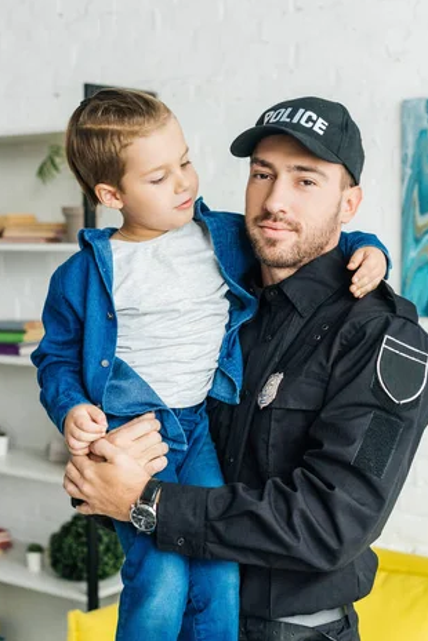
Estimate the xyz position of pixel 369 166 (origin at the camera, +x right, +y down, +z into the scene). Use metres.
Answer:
(0.52, -0.51, 3.54)

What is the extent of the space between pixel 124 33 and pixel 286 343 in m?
2.62

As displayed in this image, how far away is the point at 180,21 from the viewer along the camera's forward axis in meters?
4.00

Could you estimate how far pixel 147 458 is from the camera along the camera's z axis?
1762 mm

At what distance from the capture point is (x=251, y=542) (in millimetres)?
1651

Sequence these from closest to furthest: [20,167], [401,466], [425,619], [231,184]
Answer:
[401,466] < [425,619] < [231,184] < [20,167]

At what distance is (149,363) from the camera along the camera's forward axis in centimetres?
190

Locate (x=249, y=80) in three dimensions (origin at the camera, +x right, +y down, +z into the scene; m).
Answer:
(0.13, -0.86, 3.81)

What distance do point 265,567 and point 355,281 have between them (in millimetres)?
509

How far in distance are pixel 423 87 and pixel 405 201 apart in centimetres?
36

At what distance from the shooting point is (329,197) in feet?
6.12

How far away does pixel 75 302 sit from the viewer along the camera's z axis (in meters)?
1.93

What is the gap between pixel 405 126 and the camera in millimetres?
3422

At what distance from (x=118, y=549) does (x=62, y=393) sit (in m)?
2.26

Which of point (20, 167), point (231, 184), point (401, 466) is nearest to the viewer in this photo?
point (401, 466)

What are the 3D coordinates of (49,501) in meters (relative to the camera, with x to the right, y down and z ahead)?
(-0.71, 0.78, 4.56)

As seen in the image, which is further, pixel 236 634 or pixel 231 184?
pixel 231 184

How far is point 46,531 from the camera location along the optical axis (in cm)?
456

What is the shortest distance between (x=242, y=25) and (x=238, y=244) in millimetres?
2023

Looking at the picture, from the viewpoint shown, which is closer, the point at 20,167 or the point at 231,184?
the point at 231,184

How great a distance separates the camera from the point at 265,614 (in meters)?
1.77

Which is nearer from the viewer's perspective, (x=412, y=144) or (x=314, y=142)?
(x=314, y=142)

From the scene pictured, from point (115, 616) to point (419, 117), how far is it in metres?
1.87
